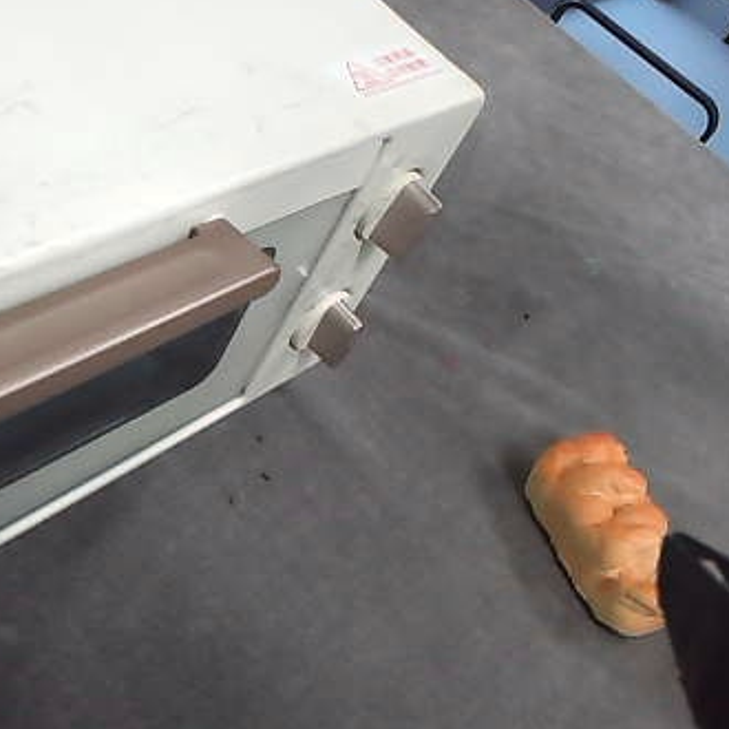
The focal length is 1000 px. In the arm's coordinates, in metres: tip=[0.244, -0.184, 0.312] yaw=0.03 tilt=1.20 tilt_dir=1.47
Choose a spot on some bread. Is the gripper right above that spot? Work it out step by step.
Bread: pixel (599, 515)
Going straight down, the gripper lands: below the image
Error right in the image ≈ 0.237 m
Error up in the image ≈ 0.238 m
Image right, in the arm's axes = (cos(yaw), sin(yaw)) = (cos(0.03), sin(0.03)) = (1.000, 0.030)
Image up, in the arm's axes = (-sin(yaw), cos(yaw)) = (-0.030, 1.000)
Move = error right * image right + error up * image up = 0.237 * (1.000, 0.030) + 0.238 * (-0.030, 1.000) = (0.230, 0.245) m
Target = tip + move = (0.244, -0.184) + (0.230, 0.245) = (0.474, 0.061) m
Distance to move = sqrt(0.230^2 + 0.245^2) = 0.336 m
Lined up (within 0.02 m)? 0.336 >= 0.02, so no
